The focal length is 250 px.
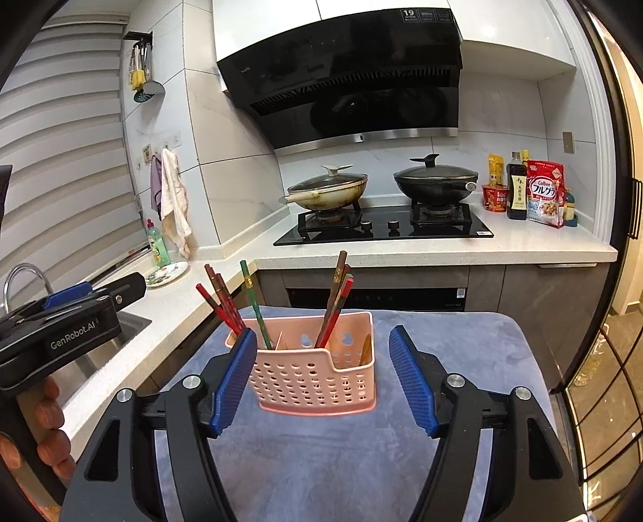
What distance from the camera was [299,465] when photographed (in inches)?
10.16

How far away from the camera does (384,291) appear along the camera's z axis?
2.468ft

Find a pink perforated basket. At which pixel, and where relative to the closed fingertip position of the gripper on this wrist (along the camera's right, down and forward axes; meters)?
(318, 380), offset (-0.008, 0.105, 0.169)

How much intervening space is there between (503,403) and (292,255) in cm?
75.0

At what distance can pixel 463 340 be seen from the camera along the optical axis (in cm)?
40.9

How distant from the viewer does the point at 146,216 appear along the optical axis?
93.2 centimetres

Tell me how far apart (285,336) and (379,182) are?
3.337 feet

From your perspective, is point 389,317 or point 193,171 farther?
point 193,171

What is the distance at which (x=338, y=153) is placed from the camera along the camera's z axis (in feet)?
3.74

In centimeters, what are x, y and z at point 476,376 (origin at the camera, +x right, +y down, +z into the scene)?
(25.3, 17.7, 32.7)

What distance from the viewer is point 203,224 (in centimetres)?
83.9

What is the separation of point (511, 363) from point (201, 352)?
2.085 ft

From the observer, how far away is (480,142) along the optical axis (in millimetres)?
895

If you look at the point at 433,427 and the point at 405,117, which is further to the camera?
the point at 405,117

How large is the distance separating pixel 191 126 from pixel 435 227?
917 millimetres

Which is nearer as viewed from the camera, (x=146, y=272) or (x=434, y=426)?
(x=434, y=426)

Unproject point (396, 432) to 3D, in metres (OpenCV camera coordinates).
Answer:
(0.103, 0.228, 0.283)

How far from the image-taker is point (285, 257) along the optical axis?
78.6 cm
